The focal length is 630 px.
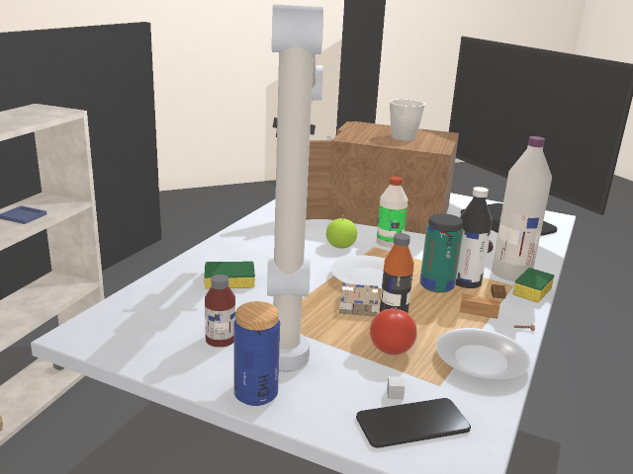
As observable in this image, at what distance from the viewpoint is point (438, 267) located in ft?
4.249

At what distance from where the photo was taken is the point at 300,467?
1688mm

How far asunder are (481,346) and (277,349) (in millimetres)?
405

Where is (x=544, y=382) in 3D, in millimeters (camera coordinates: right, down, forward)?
(755, 483, 2098)

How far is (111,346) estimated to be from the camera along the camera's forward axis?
3.555ft

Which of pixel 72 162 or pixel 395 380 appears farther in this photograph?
pixel 72 162

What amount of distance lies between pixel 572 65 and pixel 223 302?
0.990m

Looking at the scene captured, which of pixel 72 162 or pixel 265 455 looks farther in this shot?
pixel 72 162

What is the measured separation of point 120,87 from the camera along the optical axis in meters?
2.548

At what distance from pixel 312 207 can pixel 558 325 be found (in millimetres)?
1306

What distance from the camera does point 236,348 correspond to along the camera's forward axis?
3.033 feet

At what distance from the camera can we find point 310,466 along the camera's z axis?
1693 mm

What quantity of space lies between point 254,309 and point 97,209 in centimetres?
184.7

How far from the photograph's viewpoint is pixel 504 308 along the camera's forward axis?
50.20 inches

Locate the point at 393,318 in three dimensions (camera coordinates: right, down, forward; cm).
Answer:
(13.0, 13.8, 107.1)

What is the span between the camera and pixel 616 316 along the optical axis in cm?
253.9

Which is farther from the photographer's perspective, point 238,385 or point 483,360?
point 483,360
